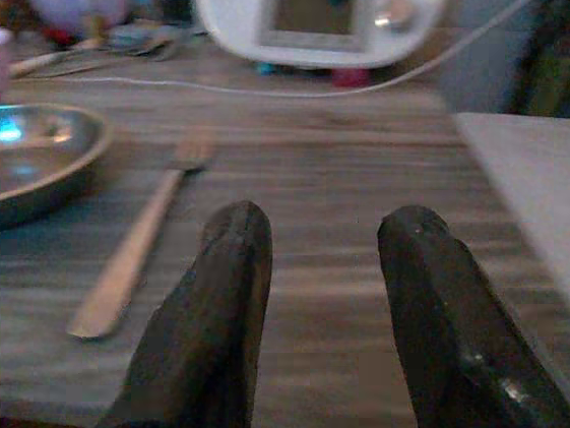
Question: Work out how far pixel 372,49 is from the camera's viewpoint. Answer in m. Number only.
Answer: 0.410

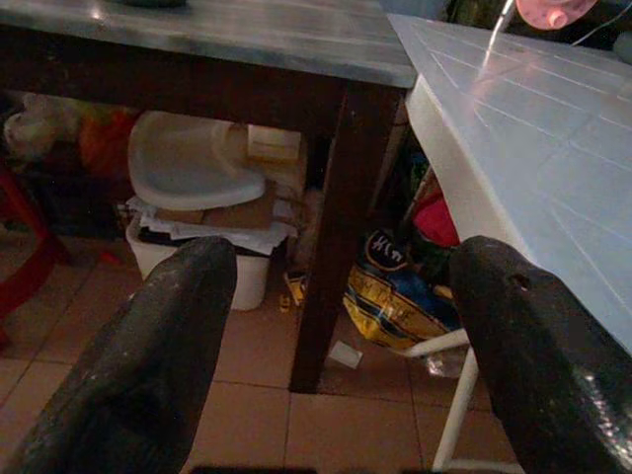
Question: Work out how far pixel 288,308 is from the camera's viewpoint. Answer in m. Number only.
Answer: 1.012

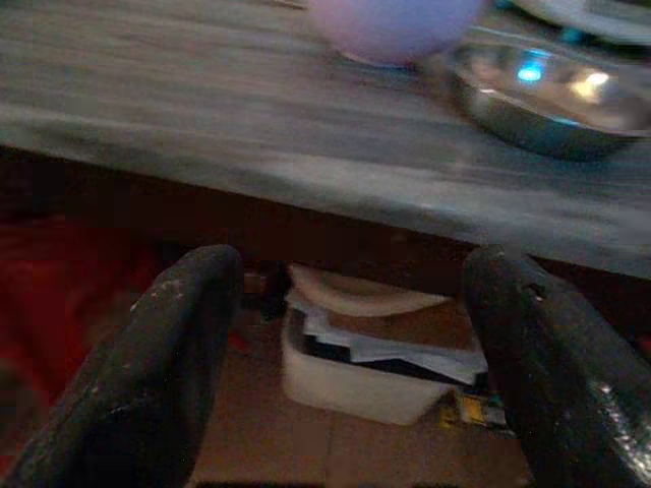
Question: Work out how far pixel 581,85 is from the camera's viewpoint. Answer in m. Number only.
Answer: 0.278

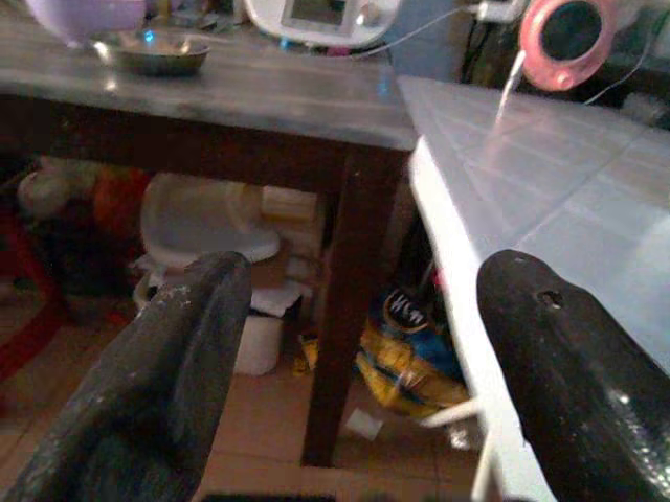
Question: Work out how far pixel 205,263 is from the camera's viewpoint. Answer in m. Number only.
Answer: 0.088

